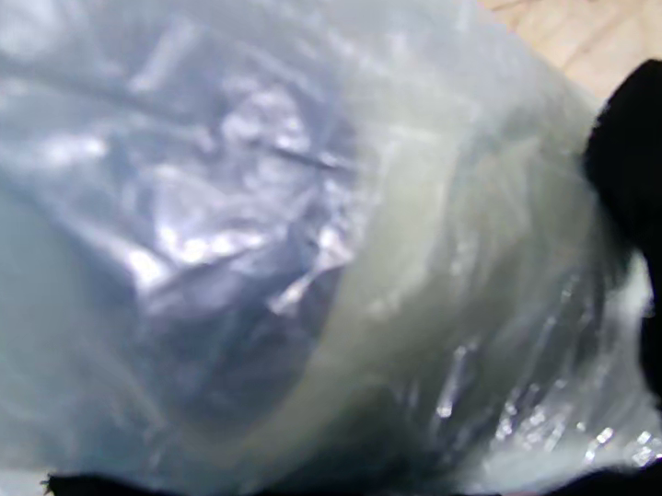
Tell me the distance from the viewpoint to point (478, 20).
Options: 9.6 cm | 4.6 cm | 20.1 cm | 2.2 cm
9.6 cm
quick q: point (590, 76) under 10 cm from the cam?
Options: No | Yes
No
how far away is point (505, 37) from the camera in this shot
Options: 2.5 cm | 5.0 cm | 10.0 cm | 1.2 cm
10.0 cm
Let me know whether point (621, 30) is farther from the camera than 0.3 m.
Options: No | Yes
No
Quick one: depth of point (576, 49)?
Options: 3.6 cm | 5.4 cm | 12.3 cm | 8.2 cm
12.3 cm
